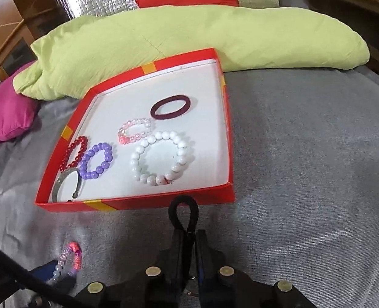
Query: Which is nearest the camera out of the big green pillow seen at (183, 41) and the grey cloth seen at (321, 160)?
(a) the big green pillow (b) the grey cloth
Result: b
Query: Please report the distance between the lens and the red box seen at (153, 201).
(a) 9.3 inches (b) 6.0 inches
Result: b
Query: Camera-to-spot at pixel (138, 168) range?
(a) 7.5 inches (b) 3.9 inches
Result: a
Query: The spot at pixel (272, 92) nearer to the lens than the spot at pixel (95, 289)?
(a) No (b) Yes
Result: a
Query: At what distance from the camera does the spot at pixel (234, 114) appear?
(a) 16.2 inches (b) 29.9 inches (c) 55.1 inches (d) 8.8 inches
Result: d
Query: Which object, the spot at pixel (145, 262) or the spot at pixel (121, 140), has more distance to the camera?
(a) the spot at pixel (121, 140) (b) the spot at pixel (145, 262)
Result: a
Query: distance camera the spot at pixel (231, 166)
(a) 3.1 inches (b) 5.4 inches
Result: b
